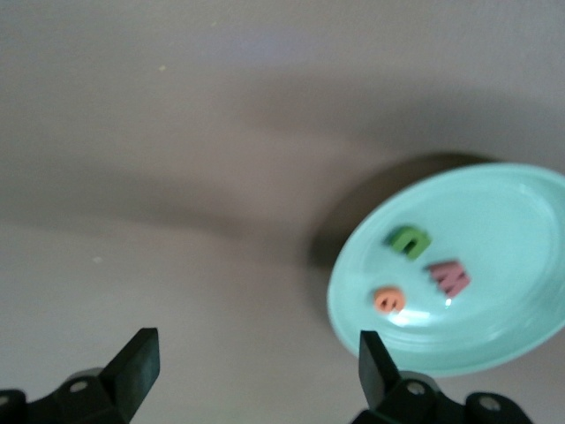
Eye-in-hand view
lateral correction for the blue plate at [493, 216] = right
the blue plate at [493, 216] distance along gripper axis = 8.5 cm
